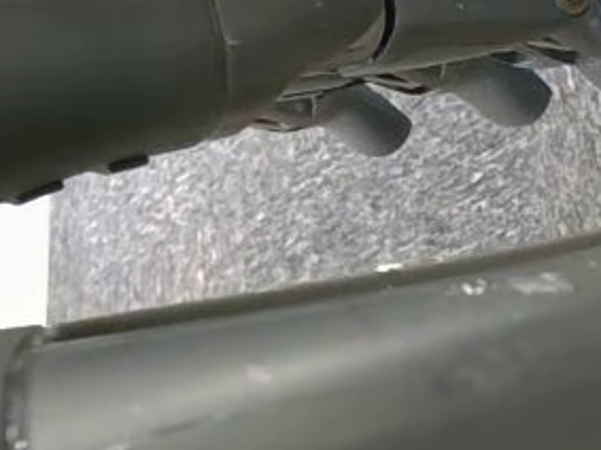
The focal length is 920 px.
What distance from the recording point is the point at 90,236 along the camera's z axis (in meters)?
1.387

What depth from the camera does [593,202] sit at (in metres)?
0.700

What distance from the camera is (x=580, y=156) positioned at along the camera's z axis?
718 millimetres

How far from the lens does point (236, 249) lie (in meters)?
1.090

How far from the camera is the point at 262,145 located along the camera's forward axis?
1084 millimetres

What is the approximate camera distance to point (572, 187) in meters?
0.722
